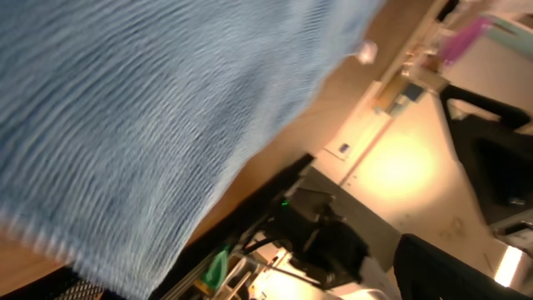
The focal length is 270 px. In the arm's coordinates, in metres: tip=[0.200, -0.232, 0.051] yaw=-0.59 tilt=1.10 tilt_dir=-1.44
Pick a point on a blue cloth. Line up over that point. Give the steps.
Blue cloth: pixel (154, 87)
Where the gripper would land: (139, 140)
Gap right in the image ≈ 0.019 m
Gap up in the image ≈ 0.017 m
Image right, in the arm's axes = (cos(yaw), sin(yaw)) = (cos(-0.59), sin(-0.59)) = (0.831, -0.556)
Image up, in the arm's axes = (-sin(yaw), cos(yaw)) = (0.556, 0.831)
Move = gap right × image right + gap up × image up = 0.019 × (0.831, -0.556) + 0.017 × (0.556, 0.831) = (0.025, 0.004) m
Target = tip + move = (0.200, -0.232) + (0.025, 0.004) = (0.225, -0.228) m
Length of the move = √(0.025² + 0.004²) = 0.025 m
Lined up already (within 0.02 m)? 0.025 ≥ 0.02, so no
